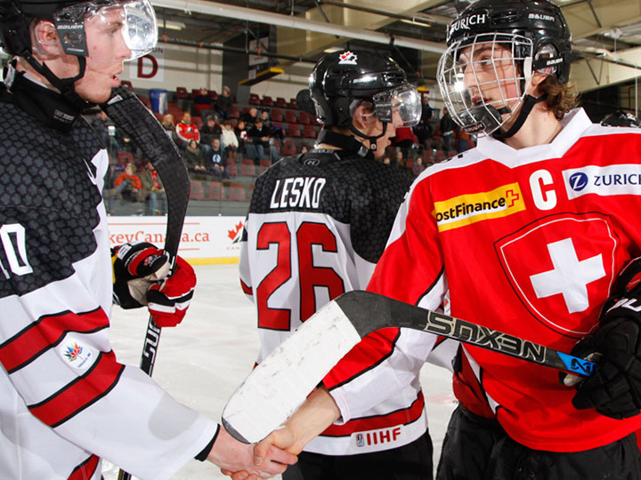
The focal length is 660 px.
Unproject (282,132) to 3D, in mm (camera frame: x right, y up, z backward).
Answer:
(-801, 2287, -14054)

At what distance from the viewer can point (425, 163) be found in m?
12.1

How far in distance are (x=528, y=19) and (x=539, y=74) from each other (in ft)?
0.39

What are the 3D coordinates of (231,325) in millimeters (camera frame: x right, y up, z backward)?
(-698, -677, -5230)

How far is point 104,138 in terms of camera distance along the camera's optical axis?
30.7 feet

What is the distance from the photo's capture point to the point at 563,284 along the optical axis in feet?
4.16

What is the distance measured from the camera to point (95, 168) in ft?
4.35

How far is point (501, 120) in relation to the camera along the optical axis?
140cm

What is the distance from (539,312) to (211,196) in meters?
8.54

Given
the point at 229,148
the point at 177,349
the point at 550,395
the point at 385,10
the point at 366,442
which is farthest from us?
the point at 385,10

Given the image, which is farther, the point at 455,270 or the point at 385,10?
the point at 385,10

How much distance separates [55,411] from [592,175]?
1060mm

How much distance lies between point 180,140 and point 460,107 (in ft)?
28.8

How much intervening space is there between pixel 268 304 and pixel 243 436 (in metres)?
1.01

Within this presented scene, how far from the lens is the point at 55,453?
45.4 inches

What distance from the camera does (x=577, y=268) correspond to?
4.15ft

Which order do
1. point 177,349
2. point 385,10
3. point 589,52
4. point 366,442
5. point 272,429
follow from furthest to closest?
1. point 589,52
2. point 385,10
3. point 177,349
4. point 366,442
5. point 272,429

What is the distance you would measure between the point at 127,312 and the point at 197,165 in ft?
14.5

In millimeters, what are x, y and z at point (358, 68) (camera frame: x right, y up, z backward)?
(117, 529, -2054)

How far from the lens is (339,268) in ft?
6.30

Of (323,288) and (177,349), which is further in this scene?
(177,349)

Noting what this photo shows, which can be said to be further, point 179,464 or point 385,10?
point 385,10

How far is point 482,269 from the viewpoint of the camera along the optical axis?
1.33 meters
